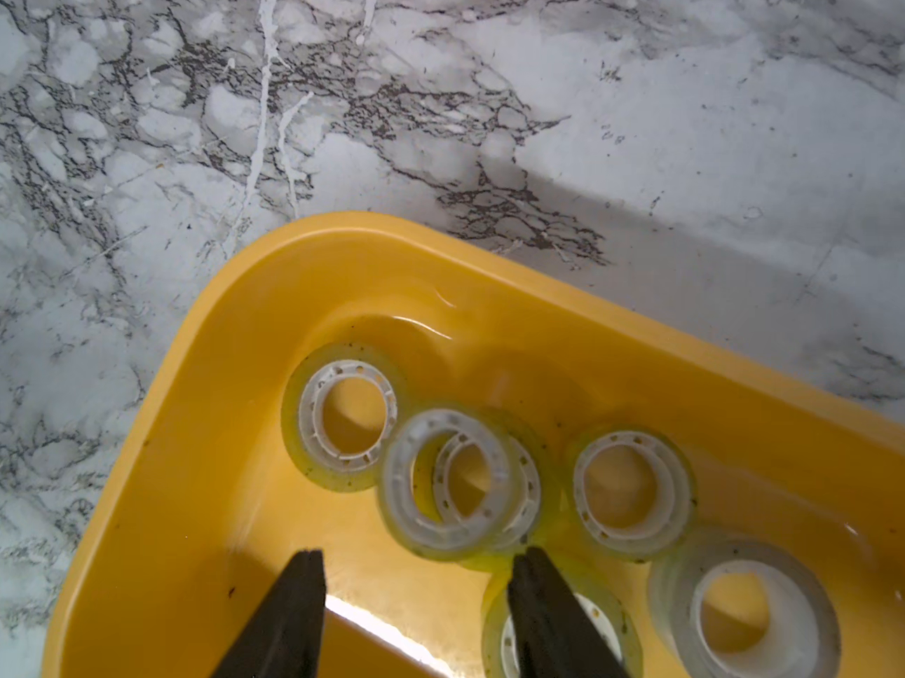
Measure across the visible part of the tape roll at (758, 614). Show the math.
True size ~ 4.6 cm
Opposite edges: (687, 670), (812, 574)
Size in pixels = sqrt((812 - 687)**2 + (670 - 574)**2) = 158 px
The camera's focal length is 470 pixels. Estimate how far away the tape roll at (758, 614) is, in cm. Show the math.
Depth = focal length * true size / size in pixels = 470 * 4.6 / 158 = 13.7 cm
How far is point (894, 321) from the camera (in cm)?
16.7
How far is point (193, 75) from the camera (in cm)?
21.8
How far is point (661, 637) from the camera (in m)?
0.156
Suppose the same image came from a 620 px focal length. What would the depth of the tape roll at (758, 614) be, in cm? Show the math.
Depth = focal length * true size / size in pixels = 620 * 4.6 / 158 = 18.1 cm
